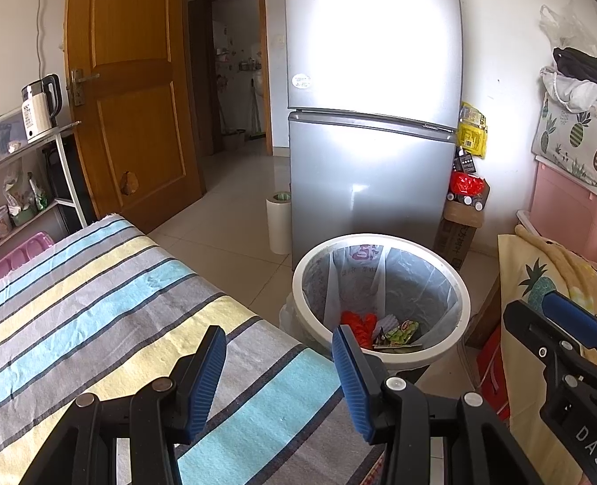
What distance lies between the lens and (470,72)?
82.6 centimetres

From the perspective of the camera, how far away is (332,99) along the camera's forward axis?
2.201 ft

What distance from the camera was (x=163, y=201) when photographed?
56.92 inches

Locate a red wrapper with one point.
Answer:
(358, 325)

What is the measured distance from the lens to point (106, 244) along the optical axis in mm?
353

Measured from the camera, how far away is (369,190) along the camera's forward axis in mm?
758

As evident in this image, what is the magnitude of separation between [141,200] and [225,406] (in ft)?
4.691

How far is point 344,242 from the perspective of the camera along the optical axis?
43.1cm

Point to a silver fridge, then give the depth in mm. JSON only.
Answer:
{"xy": [373, 128], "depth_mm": 661}

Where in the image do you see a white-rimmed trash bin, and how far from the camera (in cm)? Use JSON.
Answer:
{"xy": [457, 279], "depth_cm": 34.2}

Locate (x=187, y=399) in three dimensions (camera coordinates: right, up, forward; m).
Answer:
(-0.032, -0.046, 0.066)

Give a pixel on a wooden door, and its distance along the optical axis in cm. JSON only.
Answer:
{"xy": [129, 84], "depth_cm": 100.6}

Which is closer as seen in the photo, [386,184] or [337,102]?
[337,102]

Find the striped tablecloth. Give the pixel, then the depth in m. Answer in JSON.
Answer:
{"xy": [85, 305], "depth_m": 0.240}

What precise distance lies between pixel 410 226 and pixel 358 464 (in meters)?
0.727

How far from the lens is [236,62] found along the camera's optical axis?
3.016 meters

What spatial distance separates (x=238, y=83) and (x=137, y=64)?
2.488 metres

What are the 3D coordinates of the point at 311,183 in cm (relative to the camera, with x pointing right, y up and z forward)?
(4.0, 18.2, 82.8)

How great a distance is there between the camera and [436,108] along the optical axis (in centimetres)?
57.0

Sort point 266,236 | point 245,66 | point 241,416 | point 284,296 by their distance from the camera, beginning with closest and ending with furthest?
point 241,416 < point 284,296 < point 266,236 < point 245,66

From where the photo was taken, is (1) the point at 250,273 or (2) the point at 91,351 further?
(1) the point at 250,273

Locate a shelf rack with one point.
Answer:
[27,225]

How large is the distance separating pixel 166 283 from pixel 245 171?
212.2cm
